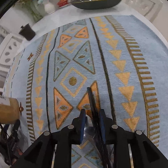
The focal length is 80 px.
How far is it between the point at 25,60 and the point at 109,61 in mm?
326

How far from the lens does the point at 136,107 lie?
0.350 feet

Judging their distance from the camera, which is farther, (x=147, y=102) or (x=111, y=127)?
(x=147, y=102)

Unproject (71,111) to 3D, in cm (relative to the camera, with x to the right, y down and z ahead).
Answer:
(-2.4, 4.9, 13.8)

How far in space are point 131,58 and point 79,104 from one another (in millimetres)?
135

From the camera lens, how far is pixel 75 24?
0.241 metres

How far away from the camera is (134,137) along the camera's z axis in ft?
0.174

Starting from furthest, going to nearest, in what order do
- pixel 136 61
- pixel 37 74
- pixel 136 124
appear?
pixel 37 74 > pixel 136 61 > pixel 136 124

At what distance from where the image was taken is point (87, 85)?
0.470 feet

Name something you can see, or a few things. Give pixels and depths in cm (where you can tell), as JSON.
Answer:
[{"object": "white vase", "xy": [49, 7]}, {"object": "holder", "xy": [4, 108]}, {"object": "silver spoon bowl", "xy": [89, 129], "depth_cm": 11.8}, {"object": "dark green bowl", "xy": [95, 5]}, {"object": "long black stick-like utensil", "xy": [92, 101], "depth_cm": 13.1}, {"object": "small black cup", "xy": [27, 32]}]

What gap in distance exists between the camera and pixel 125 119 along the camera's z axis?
10.7 centimetres

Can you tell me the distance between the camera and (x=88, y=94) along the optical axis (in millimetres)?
137

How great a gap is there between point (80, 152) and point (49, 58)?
0.232 m

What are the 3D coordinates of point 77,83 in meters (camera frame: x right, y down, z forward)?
(-0.012, -0.001, 0.150)

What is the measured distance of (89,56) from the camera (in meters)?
0.160

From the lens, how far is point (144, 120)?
9.5cm

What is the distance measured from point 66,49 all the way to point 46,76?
0.083 metres

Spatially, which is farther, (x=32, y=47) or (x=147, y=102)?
(x=32, y=47)
